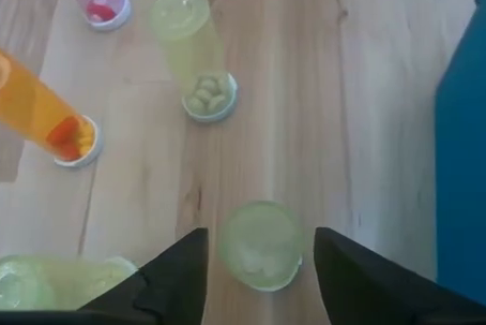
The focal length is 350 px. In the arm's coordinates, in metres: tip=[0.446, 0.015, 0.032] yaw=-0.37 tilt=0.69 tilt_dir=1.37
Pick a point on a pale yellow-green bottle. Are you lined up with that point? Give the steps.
Pale yellow-green bottle: at (260, 244)
Going straight down, the gripper lands at: (267, 255)
Error right in the image ≈ -0.003 m
Error up in the image ≈ 0.005 m
Image right, in the arm's axes = (cos(yaw), sin(yaw)) = (cos(-0.37), sin(-0.37)) = (0.932, -0.362)
Image up, in the arm's axes = (-sin(yaw), cos(yaw)) = (0.362, 0.932)
Move = error right · image right + error up · image up = -0.003 · (0.932, -0.362) + 0.005 · (0.362, 0.932) = (-0.001, 0.006) m
New position = tip + move = (0.446, 0.015) + (-0.001, 0.006) = (0.445, 0.021) m
Distance to move = √((-0.001)² + 0.006²) = 0.006 m
Lined up (within 0.02 m)? 0.006 < 0.02, so yes
